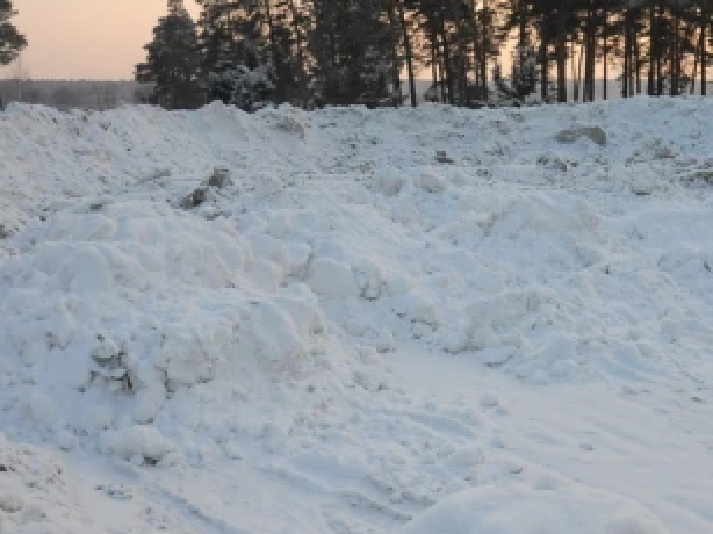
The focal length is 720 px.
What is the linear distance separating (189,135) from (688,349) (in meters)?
15.8

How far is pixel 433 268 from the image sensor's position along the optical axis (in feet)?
35.8

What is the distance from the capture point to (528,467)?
6156 millimetres

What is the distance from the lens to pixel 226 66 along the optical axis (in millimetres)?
36553

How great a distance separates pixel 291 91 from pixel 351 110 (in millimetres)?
14353

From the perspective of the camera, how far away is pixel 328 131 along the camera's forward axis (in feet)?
78.9

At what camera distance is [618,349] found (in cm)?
874

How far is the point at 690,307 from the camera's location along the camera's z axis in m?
9.98

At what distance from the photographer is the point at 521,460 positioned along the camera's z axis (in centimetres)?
632

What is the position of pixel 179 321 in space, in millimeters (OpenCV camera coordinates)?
(-1695, 533, 7561)

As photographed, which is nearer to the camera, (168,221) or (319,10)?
(168,221)

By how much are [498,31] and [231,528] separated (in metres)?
38.0

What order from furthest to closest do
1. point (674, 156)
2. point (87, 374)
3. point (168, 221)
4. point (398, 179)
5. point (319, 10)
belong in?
point (319, 10) → point (674, 156) → point (398, 179) → point (168, 221) → point (87, 374)

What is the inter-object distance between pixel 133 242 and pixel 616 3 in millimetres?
29355

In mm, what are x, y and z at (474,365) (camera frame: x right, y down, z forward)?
(1453, 1196, 8654)

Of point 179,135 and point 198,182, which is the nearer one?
point 198,182

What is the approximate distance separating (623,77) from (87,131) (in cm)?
2616

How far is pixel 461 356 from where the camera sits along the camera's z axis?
29.3ft

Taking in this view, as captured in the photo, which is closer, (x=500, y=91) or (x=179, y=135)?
(x=179, y=135)

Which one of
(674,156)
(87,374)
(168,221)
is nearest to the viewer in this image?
(87,374)

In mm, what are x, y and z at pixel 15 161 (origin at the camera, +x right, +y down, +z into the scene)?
(-6263, -2005, 14739)

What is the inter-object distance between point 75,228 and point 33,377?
2879 millimetres

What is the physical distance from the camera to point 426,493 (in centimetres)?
594
